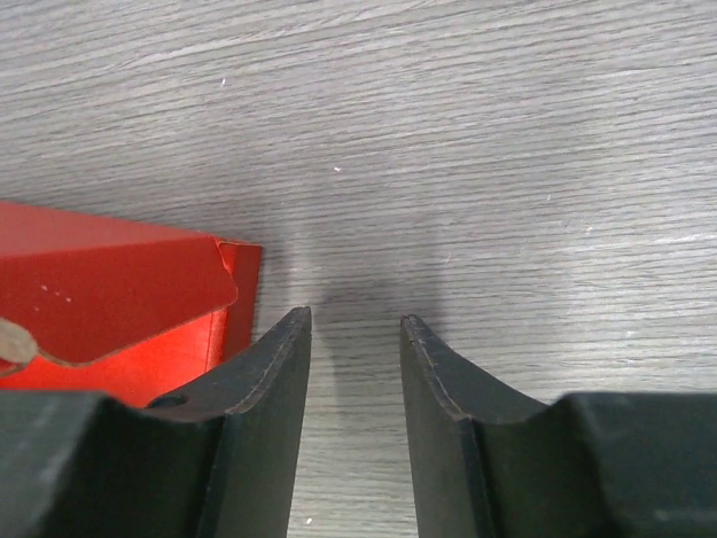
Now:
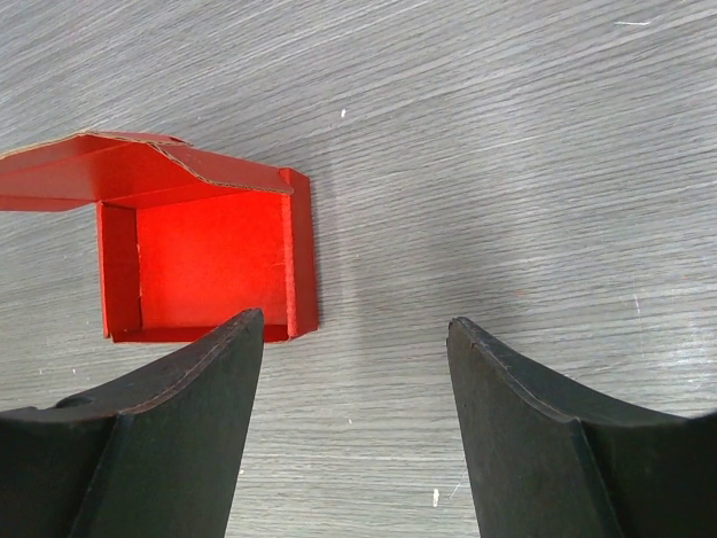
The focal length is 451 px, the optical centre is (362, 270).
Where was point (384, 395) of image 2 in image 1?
hidden
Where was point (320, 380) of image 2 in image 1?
hidden
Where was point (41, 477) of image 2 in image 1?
on the gripper
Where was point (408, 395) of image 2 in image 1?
hidden
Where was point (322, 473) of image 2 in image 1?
hidden
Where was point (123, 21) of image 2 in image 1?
out of view
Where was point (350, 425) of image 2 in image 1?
hidden
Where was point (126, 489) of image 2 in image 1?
on the gripper
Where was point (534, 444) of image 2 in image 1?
on the gripper
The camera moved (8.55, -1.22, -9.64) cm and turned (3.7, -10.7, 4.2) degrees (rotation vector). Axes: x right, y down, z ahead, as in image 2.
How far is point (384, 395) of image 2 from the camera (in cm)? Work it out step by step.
Match in image 1: hidden, so can't triangulate
Depth by eye ≈ 22.1 cm
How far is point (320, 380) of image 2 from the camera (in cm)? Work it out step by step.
Match in image 1: hidden, so can't triangulate
Depth by eye ≈ 23.4 cm
